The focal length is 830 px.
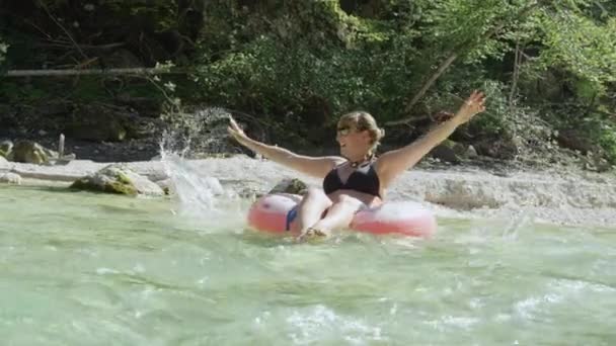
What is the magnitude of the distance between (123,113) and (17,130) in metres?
1.75

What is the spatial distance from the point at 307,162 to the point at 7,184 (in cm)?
388

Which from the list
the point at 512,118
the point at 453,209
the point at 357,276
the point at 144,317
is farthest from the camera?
the point at 512,118

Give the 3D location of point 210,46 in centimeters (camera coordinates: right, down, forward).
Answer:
(-161, -210, 1374)

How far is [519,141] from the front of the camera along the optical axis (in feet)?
45.0

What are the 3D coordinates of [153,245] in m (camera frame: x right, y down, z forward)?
(-0.94, 0.44, 5.05)

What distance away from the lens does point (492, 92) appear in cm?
1342

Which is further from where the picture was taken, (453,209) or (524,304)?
(453,209)

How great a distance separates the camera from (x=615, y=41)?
42.8ft

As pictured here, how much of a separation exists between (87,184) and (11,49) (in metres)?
7.34

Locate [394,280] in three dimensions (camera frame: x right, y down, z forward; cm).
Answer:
(44, 55, 423)

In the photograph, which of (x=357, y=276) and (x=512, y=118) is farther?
(x=512, y=118)

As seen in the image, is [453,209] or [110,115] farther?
[110,115]

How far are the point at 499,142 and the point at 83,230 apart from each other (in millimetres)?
9847

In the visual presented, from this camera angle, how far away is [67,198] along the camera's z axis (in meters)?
7.56

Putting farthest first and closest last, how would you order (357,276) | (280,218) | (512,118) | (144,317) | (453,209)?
(512,118)
(453,209)
(280,218)
(357,276)
(144,317)

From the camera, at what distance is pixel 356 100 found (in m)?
13.3

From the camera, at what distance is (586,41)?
1292cm

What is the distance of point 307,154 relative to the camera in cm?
1366

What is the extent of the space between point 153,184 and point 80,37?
25.7 feet

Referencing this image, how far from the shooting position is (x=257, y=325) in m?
3.18

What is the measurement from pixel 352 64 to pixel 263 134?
189cm

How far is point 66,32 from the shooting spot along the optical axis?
15266 mm
